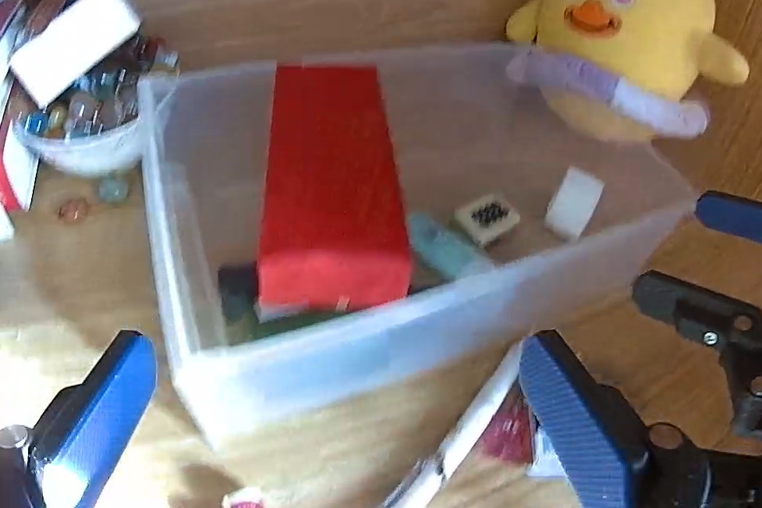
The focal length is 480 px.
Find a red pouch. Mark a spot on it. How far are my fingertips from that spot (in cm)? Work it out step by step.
Where the fingertips would meet: pixel (338, 329), depth ≈ 13.1 cm
Red pouch: pixel (332, 183), depth ≈ 18.6 cm
Ahead = object depth − fingertip depth = 18.6 − 13.1 = 5.5 cm
Right of the fingertips ≈ -0.2 cm
Down from the fingertips ≈ -4.3 cm
Distance = √(ahead² + right² + down²) = √(5.5² + (-0.2)² + (-4.3)²) = 7.0 cm
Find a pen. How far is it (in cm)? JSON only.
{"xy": [419, 472], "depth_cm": 16.9}
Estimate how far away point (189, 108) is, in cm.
23.9
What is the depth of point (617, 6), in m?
0.269
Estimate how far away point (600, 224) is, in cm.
26.8
